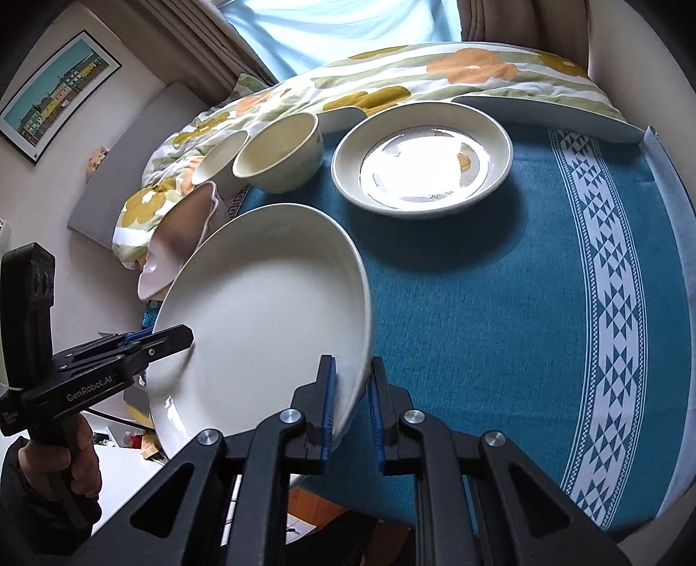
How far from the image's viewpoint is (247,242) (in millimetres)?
179

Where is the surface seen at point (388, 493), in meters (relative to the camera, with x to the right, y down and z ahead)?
(0.027, 0.134, 0.146)

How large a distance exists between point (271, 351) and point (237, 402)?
40mm

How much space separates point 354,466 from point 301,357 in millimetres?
96

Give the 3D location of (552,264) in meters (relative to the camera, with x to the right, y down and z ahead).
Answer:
(0.155, -0.025, 0.159)

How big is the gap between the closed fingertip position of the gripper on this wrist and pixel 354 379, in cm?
2.3

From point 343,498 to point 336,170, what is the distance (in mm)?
279

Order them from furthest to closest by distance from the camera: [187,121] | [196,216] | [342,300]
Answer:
[187,121], [196,216], [342,300]

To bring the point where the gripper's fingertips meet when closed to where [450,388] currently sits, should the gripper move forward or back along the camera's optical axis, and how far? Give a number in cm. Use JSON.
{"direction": "forward", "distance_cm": 3.2}

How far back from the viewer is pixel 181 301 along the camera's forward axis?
18.5 cm

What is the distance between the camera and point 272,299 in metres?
0.162

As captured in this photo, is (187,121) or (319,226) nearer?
(319,226)

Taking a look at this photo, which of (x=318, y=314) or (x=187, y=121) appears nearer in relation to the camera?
(x=318, y=314)

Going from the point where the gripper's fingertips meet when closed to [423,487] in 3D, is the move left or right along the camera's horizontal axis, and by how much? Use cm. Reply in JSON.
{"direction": "right", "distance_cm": 1.7}

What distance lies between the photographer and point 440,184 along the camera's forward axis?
0.216m

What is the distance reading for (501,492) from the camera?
0.043m

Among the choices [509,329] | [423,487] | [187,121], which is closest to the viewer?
[423,487]

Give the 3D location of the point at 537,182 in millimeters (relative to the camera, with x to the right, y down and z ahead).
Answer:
(174, -107, 184)

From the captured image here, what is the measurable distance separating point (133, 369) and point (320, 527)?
3.495 ft

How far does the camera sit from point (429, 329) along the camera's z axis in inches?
7.17

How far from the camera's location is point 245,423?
0.447 ft

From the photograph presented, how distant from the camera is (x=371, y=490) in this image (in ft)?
0.495

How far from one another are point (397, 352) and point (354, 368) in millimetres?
81

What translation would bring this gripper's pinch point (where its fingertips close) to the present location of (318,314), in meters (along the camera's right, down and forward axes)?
(-0.017, -0.028, 0.012)

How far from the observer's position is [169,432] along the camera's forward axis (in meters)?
0.131

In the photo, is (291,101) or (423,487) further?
(291,101)

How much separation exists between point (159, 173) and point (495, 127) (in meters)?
1.295
